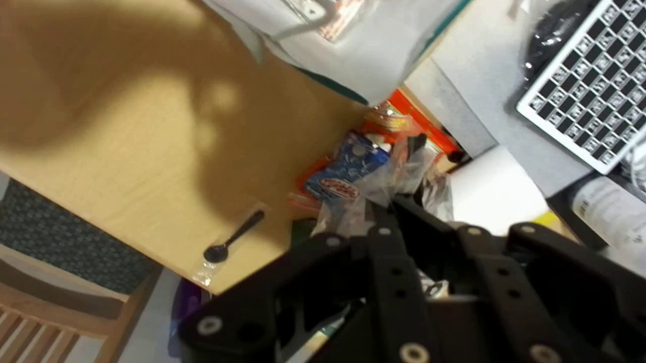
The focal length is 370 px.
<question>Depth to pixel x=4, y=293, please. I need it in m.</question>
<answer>0.97</answer>
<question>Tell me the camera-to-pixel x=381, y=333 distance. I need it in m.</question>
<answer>0.08</answer>
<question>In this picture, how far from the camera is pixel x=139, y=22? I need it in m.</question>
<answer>0.43</answer>
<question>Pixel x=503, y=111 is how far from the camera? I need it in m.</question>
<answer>0.49</answer>
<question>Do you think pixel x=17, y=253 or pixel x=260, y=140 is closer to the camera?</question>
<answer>pixel x=260, y=140</answer>
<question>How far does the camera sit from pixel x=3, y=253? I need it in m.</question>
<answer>0.99</answer>
